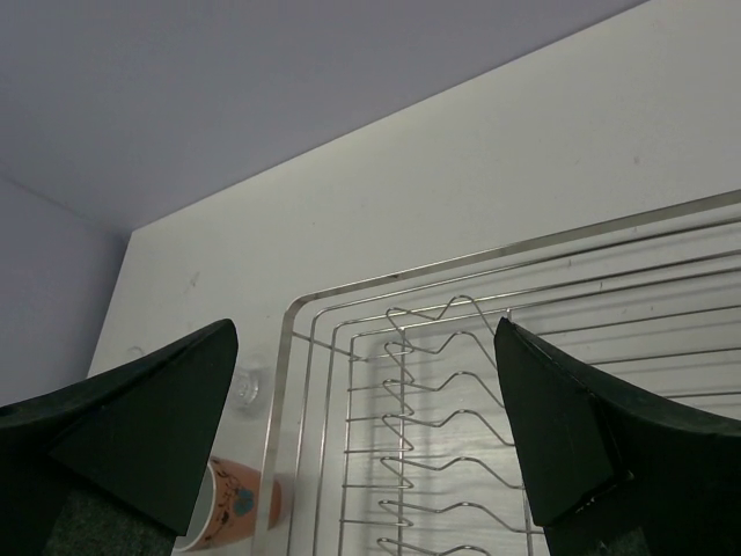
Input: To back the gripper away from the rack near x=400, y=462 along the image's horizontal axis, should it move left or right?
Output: Left
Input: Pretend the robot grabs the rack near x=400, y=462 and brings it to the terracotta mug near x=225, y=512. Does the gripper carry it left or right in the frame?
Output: Left
